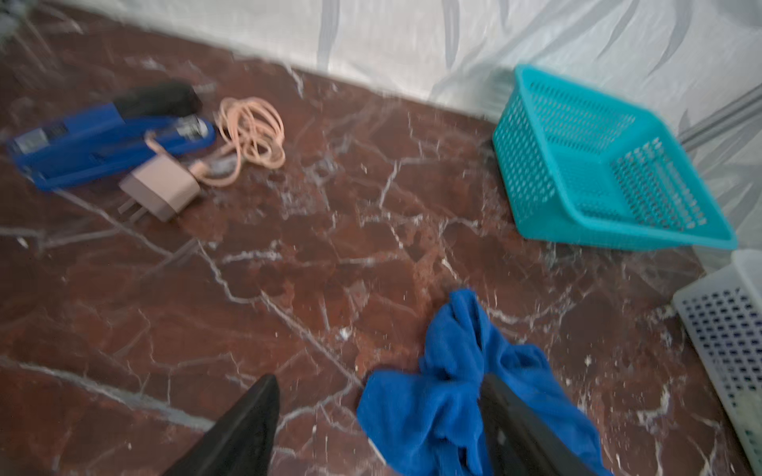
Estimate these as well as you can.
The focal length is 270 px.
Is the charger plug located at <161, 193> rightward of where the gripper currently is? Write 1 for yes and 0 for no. 0
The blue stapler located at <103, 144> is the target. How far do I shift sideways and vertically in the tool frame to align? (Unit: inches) 9.8 left, 2.0 up
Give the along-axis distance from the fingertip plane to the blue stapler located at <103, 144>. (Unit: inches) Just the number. 7.7
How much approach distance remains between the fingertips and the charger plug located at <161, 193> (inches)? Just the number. 6.9
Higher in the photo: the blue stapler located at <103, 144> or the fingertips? the blue stapler located at <103, 144>
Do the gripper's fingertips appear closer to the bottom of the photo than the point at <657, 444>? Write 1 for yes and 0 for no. 0
